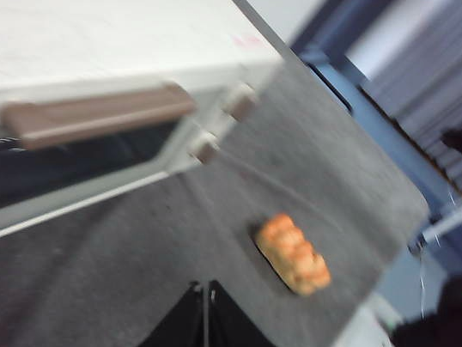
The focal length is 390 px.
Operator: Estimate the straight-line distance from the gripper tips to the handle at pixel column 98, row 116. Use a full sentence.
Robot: The handle at pixel column 98, row 116 sits 15 cm from the gripper's fingertips.
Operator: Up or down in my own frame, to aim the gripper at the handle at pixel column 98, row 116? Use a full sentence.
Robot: In the end effector's frame, pointing straight at the handle at pixel column 98, row 116 requires the gripper to move up.
